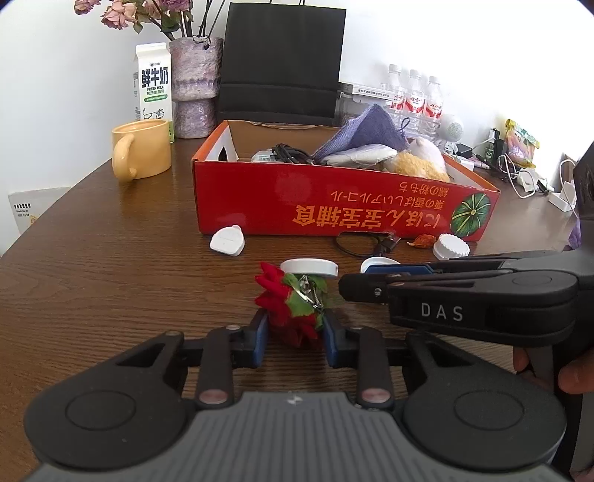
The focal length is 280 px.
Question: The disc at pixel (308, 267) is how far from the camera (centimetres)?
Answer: Roughly 15.5 cm

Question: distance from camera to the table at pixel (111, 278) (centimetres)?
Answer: Roughly 19.2 cm

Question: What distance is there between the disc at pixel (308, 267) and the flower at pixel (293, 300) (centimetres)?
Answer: Roughly 2.4 cm

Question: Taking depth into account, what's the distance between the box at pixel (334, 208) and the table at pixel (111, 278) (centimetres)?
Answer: Roughly 20.3 cm

